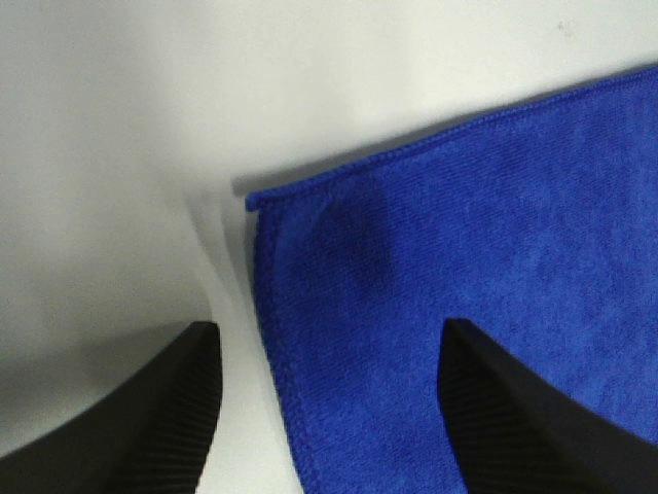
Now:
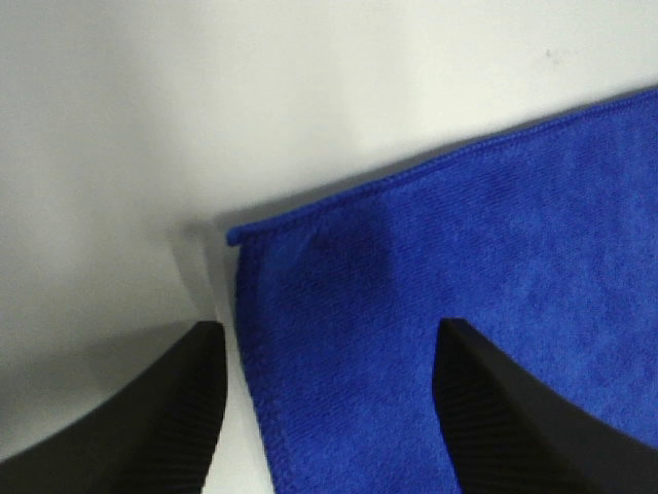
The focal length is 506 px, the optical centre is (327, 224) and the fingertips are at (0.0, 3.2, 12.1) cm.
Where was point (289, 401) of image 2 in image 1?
[305, 365]
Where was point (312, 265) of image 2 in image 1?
[327, 232]
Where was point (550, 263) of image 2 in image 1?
[559, 236]
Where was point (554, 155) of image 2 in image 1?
[565, 128]
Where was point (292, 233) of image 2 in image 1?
[309, 200]
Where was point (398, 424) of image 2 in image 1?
[409, 390]
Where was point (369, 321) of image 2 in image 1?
[382, 289]
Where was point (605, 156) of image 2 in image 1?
[614, 131]
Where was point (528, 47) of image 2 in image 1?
[541, 19]
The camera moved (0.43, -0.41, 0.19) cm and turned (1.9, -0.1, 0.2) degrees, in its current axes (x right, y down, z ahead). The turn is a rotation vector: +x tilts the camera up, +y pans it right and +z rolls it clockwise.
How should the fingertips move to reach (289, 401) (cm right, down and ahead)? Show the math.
Same point in image 1: (305, 365)
Lens distortion: small
Without the rotation = (305, 365) rotated by (-1.9, 0.1, -0.2) degrees = (306, 383)
Disparity in y = 383 - 401 = -18 px
Pixels from centre = 383 - 224 = 159 px
Depth = (focal length · move down - pixels from centre · move ahead) / disparity = (506 · (-0.41) - 159 · 0.19) / (-18) = (-207.46 - 30.21) / (-18) = -237.67 / (-18) = 13.2 cm
Right of the camera = (x - centre x) · depth / focal length = (289 - 327) · 13.2 / 506 = -1.0 cm
Down from the camera = (y - centre y) · depth / focal length = (401 - 224) · 13.2 / 506 = 4.6 cm
From the fingertips = (right, down, depth) - fingertips = (-1.0, 4.6, 13.2) - (0.0, 3.2, 12.1) = (-1.0, 1.4, 1.1) cm
Is that point where the fingertips would close? maybe
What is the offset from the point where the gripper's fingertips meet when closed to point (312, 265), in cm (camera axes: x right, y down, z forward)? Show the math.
Same point in image 1: (327, 232)
Lens distortion: small
Without the rotation = (327, 232) rotated by (-1.9, 0.1, -0.2) degrees = (328, 249)
Disparity in x = 328 - 312 = 16 px
Pixels from centre = 328 - 327 = 1 px
Depth = (focal length · move right - pixels from centre · move ahead) / disparity = (506 · 0.43 - 1 · 0.19) / 16 = (217.58 - 0.19) / 16 = 217.39 / 16 = 13.6 cm
Right of the camera = (x - centre x) · depth / focal length = (312 - 327) · 13.6 / 506 = -0.4 cm
Down from the camera = (y - centre y) · depth / focal length = (265 - 224) · 13.6 / 506 = 1.1 cm
From the fingertips = (right, down, depth) - fingertips = (-0.4, 1.1, 13.6) - (0.0, 3.2, 12.1) = (-0.4, -2.1, 1.5) cm
Is that point where the fingertips would close? no
